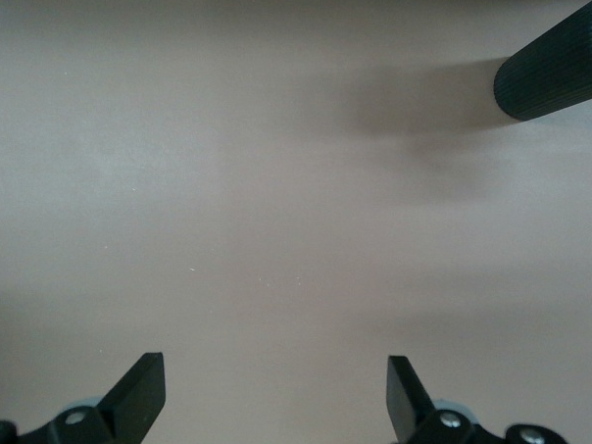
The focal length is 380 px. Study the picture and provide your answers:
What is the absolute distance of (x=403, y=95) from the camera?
0.547 m

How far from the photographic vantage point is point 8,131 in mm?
555

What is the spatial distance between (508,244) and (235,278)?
411 mm

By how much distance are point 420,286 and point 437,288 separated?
26 mm

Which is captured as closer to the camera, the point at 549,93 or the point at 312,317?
the point at 549,93

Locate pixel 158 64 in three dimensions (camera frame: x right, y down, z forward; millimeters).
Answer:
(-197, -226, 547)

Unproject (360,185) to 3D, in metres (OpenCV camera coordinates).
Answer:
(0.094, -0.053, 0.555)

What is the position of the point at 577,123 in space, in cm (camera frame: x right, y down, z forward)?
(41.6, -14.6, 54.7)

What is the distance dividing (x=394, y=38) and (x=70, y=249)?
566 millimetres

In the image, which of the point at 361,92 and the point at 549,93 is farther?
the point at 361,92

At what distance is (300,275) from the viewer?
22.21 inches

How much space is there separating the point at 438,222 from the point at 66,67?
585 mm

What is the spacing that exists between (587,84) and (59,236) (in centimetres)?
70.3

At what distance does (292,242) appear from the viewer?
561mm

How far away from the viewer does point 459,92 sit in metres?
0.545

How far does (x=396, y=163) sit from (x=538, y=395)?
1.393 feet

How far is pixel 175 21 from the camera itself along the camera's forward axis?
21.39 inches

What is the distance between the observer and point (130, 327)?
573 mm

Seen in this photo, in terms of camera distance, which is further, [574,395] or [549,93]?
[574,395]

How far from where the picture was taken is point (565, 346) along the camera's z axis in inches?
22.35

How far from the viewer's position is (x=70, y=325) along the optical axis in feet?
1.881
